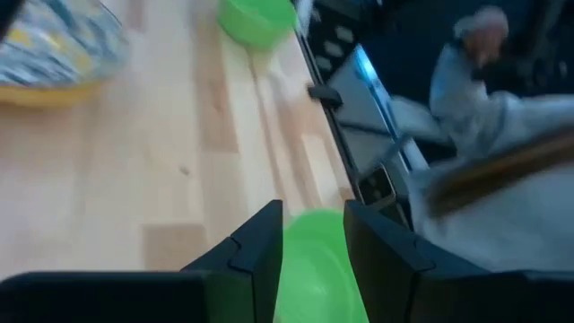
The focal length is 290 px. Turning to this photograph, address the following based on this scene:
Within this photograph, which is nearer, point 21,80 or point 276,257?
point 276,257

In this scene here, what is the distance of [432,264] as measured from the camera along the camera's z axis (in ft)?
0.199

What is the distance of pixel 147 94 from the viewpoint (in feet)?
0.930

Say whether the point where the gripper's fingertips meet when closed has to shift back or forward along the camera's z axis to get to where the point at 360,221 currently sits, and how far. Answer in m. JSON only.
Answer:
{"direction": "back", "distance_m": 0.022}

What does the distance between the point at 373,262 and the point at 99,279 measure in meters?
0.065

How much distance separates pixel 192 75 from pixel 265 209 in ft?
0.903

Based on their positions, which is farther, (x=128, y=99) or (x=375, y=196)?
(x=375, y=196)

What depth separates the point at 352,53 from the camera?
0.693 meters

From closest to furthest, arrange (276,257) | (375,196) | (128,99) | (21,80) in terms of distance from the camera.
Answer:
(276,257) < (21,80) < (128,99) < (375,196)

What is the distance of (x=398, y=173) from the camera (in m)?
0.327

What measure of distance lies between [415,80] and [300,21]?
1941 mm

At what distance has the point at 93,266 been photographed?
7.54 inches

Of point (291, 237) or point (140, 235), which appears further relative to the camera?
point (291, 237)

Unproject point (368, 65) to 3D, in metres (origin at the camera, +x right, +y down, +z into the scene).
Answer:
(0.690, -0.859, 2.525)

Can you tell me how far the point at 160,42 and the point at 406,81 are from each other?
2.227 meters

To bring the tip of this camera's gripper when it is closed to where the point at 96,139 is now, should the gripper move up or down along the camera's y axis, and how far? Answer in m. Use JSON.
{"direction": "up", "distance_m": 0.040}

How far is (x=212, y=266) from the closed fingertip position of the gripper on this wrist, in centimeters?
5.6

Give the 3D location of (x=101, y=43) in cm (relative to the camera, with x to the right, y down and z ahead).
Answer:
(-16.0, -10.4, 24.6)

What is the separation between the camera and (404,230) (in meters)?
0.079

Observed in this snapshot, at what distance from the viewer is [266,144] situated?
0.326m

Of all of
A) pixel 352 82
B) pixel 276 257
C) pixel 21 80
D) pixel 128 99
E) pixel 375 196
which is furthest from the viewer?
pixel 352 82

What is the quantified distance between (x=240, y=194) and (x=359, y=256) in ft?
0.650

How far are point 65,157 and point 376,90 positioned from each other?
2.446 m

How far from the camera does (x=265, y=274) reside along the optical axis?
0.071 meters

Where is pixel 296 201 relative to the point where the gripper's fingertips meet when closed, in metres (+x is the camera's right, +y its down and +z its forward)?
(-0.002, 0.020, 0.195)

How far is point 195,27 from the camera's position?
37.3 centimetres

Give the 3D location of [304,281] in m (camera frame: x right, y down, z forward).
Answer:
(0.014, 0.105, 0.260)
